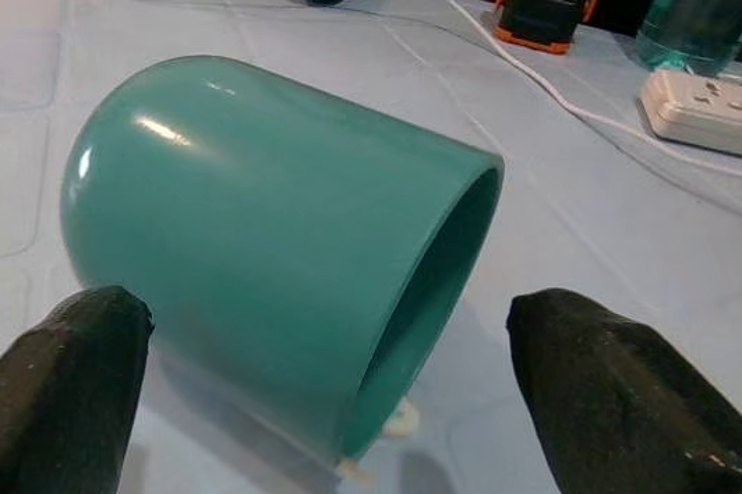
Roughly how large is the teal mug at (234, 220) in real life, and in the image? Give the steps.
Physical size: about 10.7 cm
Edges: (77, 142), (442, 325)
Apparent size = sqrt((442 - 77)^2 + (325 - 142)^2) = 408 px
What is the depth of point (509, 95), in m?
0.348
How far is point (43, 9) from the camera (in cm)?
36.1
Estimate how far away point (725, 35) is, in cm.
39.0
